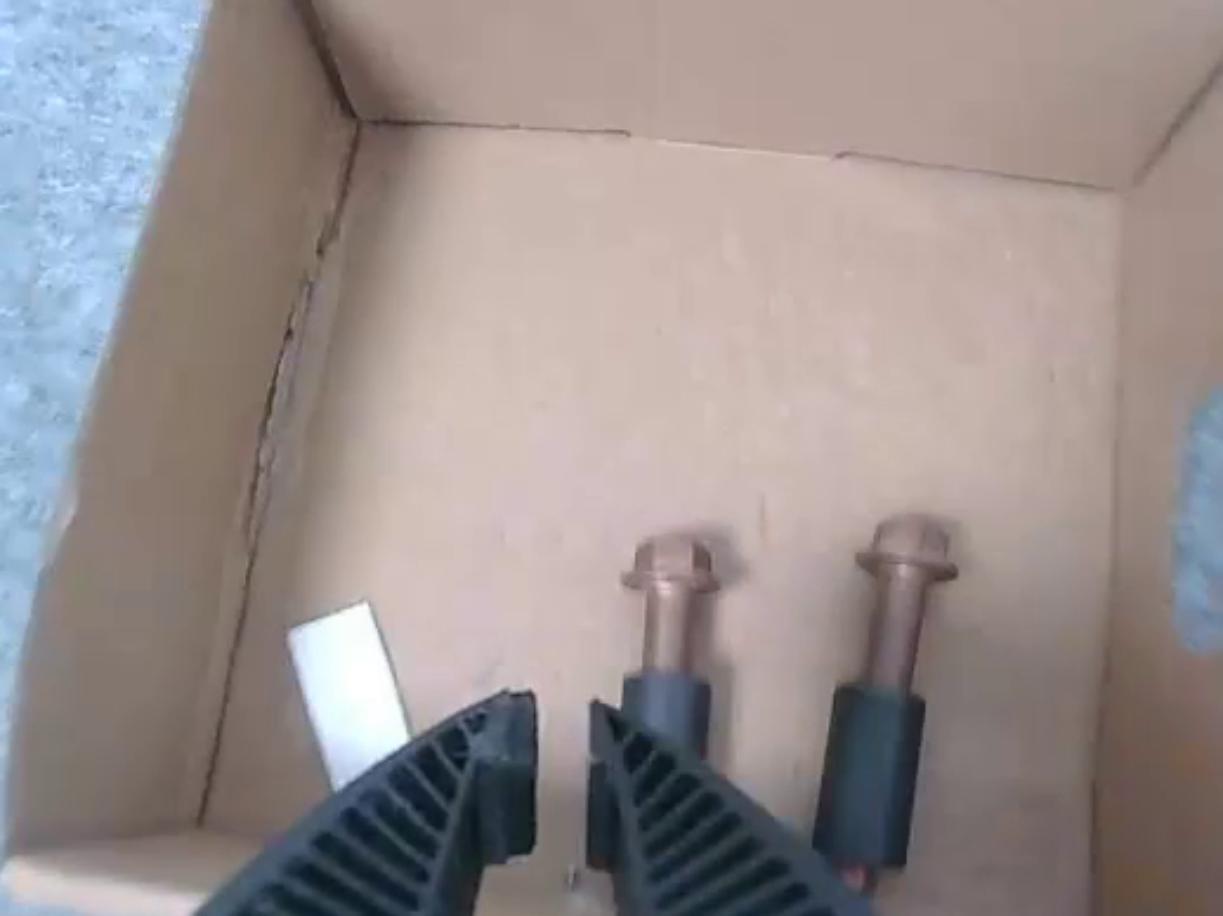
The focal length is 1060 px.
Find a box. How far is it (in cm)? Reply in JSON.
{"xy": [522, 279], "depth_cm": 24.4}
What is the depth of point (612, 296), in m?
0.24
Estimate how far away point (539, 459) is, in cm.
23.4
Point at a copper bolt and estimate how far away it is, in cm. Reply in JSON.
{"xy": [905, 558], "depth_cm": 21.3}
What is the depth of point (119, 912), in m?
0.15
